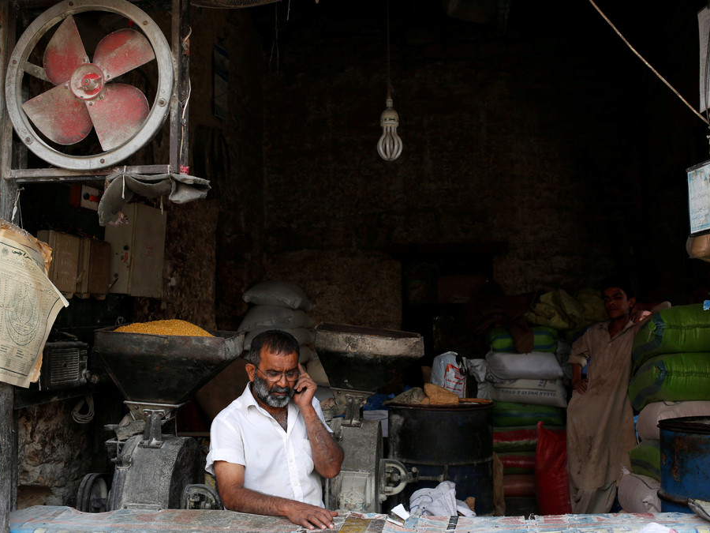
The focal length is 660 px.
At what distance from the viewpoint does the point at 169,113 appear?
8.82 feet

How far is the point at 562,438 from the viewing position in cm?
539

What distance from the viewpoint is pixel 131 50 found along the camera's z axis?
9.00ft

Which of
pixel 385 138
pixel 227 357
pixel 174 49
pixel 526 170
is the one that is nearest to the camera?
pixel 174 49

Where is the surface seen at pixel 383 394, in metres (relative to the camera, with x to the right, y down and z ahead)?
(0.27, 1.19, 6.11)

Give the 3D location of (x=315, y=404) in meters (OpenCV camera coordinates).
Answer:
(-0.18, 0.65, 3.11)

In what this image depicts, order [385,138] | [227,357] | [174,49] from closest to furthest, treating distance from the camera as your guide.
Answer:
1. [174,49]
2. [227,357]
3. [385,138]

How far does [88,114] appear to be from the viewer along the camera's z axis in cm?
283

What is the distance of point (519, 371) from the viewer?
5.81 metres

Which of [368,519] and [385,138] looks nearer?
[368,519]

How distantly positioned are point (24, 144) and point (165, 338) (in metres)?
1.07

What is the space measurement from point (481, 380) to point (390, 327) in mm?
1633

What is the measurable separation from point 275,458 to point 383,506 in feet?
5.72

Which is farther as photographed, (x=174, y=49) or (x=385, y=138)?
(x=385, y=138)

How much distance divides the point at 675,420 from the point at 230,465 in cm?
210

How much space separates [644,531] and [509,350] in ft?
11.6

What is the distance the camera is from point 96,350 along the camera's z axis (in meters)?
3.25

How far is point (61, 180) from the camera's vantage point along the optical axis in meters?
2.80

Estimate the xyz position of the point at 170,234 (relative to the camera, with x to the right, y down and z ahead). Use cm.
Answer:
(-142, -25, 507)

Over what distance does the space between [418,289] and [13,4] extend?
207 inches

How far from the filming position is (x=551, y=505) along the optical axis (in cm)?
513

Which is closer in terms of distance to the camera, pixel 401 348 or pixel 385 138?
pixel 401 348

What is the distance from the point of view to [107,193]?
2605 mm
